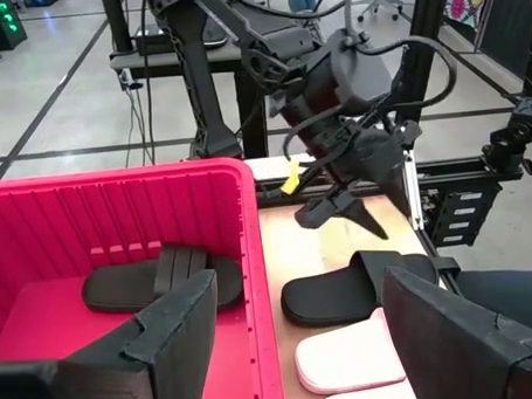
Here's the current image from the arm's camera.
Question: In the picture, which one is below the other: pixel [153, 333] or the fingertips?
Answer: Pixel [153, 333] appears below the fingertips in the picture.

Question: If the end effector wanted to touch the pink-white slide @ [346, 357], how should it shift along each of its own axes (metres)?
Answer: 0.097 metres to the right, 0.294 metres down and 0.310 metres forward to reach the pink-white slide @ [346, 357].

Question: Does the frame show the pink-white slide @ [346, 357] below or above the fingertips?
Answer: The pink-white slide @ [346, 357] appears below the fingertips in the frame.

